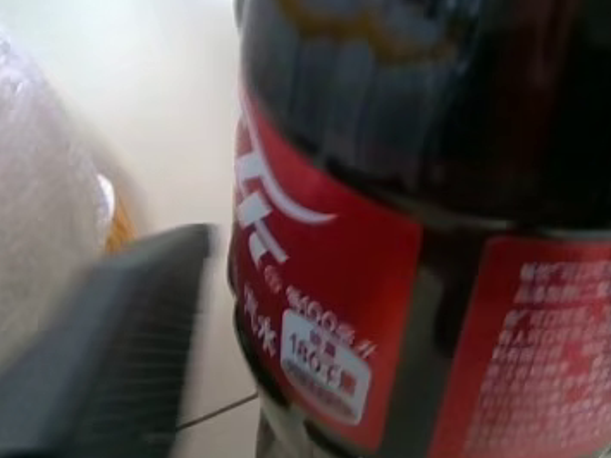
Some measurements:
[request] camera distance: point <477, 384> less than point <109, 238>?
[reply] Yes
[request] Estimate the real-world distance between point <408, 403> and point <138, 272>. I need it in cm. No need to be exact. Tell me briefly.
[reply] I get 4 centimetres.
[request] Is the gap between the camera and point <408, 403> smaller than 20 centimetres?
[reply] Yes
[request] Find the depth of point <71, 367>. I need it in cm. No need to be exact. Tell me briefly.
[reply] Looks like 7 centimetres.
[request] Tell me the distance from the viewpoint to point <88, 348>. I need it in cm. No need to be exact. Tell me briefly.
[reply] 7 centimetres from the camera.
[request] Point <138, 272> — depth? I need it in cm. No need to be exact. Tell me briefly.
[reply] Looks like 8 centimetres.
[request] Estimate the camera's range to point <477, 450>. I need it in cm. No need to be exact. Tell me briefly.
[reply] Roughly 6 centimetres.
